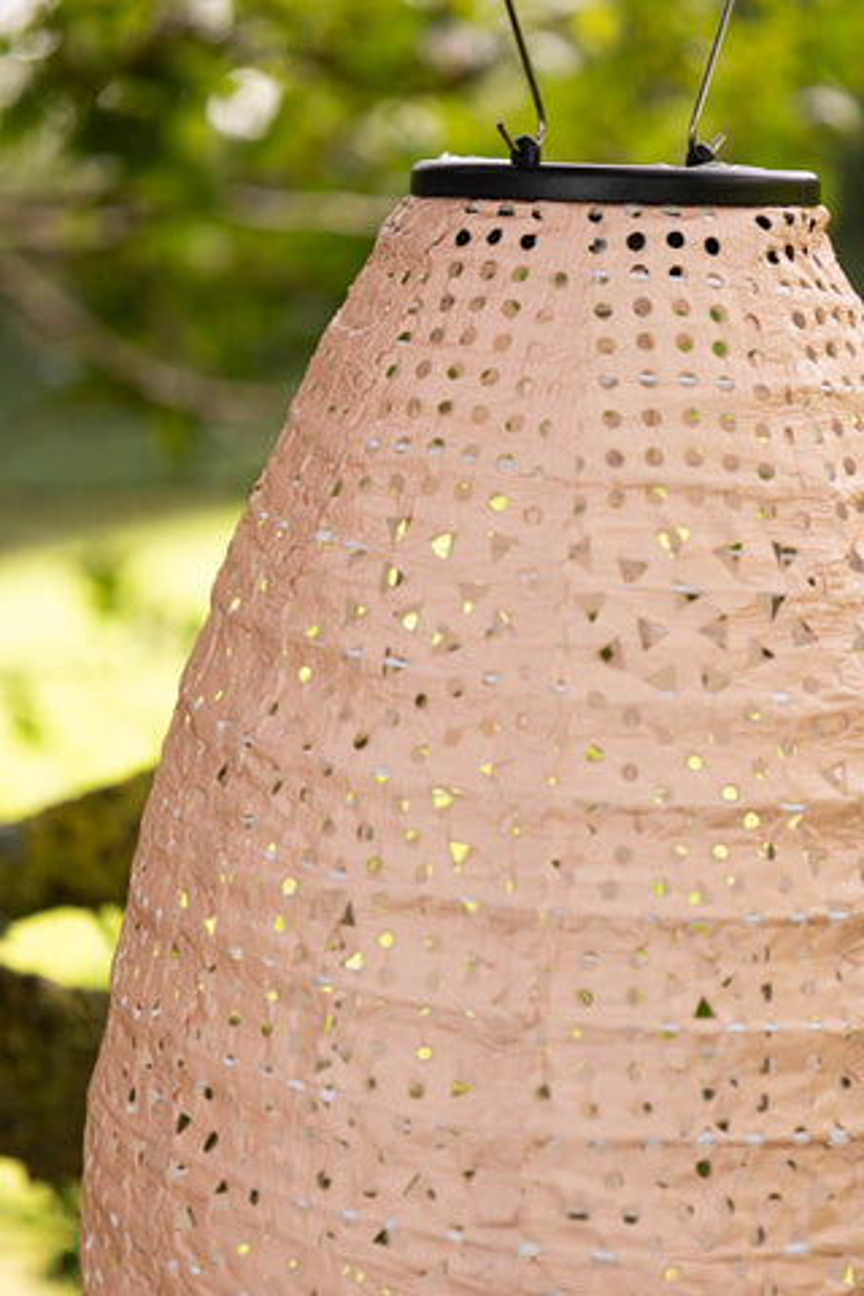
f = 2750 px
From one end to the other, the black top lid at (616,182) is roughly 13.0 centimetres.
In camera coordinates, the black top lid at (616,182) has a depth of 87.3 centimetres.
